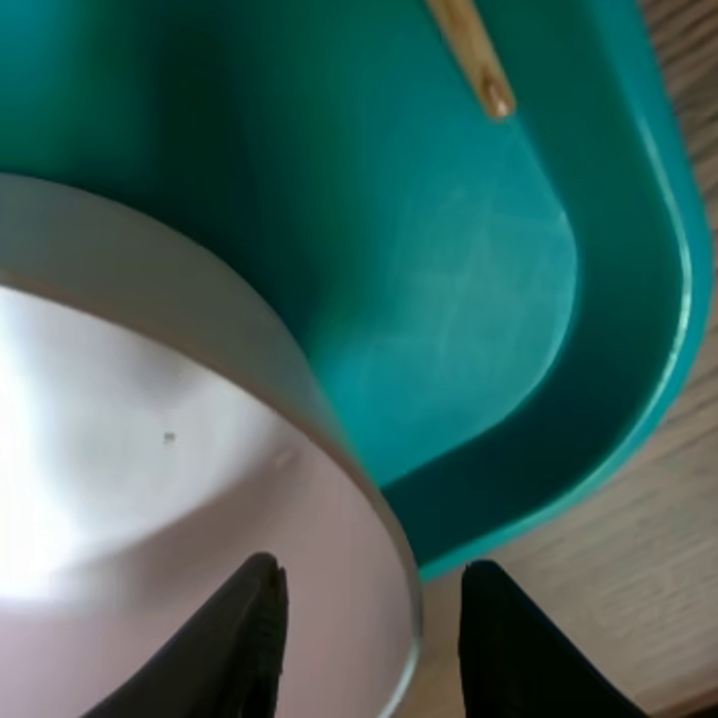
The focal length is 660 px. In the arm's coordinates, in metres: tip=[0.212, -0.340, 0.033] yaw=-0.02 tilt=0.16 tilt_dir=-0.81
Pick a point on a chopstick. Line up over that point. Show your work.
Chopstick: at (481, 53)
Going straight down, the gripper lands at: (349, 427)
Gap right in the picture ≈ 0.018 m
Gap up in the picture ≈ 0.065 m
Picture right, in the arm's axes = (cos(yaw), sin(yaw)) = (cos(-0.02), sin(-0.02)) = (1.000, -0.020)
Picture up, in the arm's axes = (-sin(yaw), cos(yaw)) = (0.020, 1.000)
Move = gap right × picture right + gap up × picture up = 0.018 × (1.000, -0.020) + 0.065 × (0.020, 1.000) = (0.019, 0.065) m
Goal = tip + move = (0.212, -0.340) + (0.019, 0.065) = (0.231, -0.275) m
Distance to move = √(0.019² + 0.065²) = 0.068 m
Lined up to begin with (within 0.02 m)? 0.068 ≥ 0.02, so no
